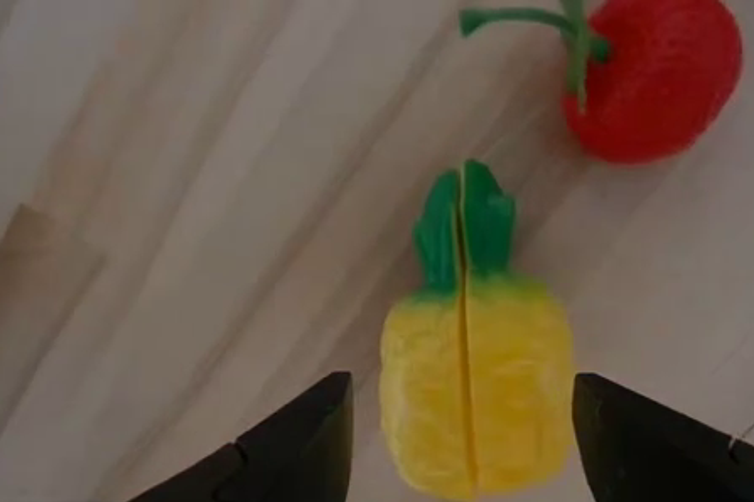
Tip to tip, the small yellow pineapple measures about 79mm.
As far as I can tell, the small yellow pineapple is 117mm from the camera.
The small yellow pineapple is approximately 43mm in width.
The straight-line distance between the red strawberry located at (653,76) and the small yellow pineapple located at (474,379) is 75mm.
